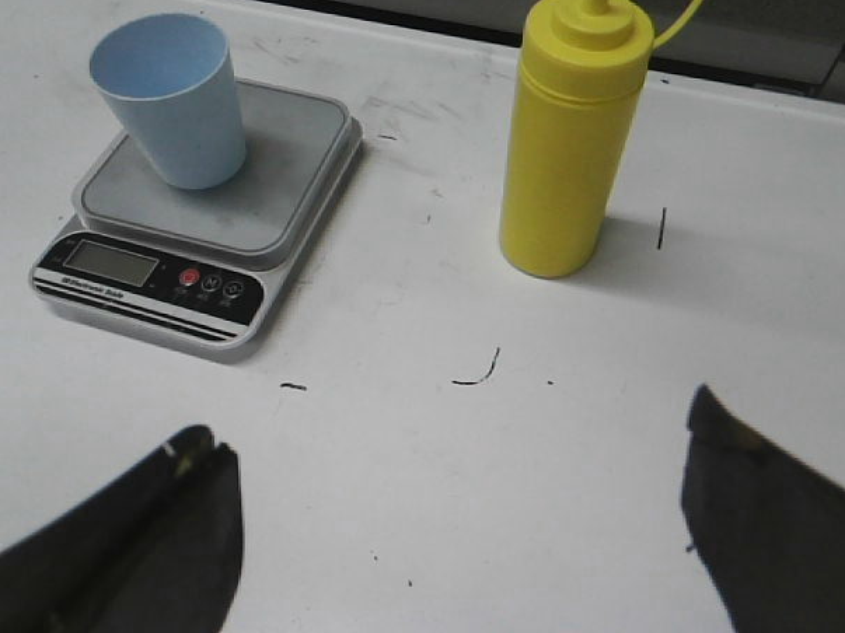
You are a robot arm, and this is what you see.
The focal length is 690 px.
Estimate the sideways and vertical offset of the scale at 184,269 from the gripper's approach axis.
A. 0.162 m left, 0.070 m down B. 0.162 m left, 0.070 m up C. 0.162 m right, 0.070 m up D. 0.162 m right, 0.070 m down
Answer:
A
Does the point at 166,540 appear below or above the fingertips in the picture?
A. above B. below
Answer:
B
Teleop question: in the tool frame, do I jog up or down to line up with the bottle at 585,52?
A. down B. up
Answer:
B
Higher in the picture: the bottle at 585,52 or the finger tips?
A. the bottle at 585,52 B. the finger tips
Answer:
A
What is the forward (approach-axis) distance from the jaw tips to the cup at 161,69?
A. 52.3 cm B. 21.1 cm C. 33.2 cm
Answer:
C
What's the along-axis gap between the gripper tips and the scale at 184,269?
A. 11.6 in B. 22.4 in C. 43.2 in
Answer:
A
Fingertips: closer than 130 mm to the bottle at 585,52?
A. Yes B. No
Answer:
B
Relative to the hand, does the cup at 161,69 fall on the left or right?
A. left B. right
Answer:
A
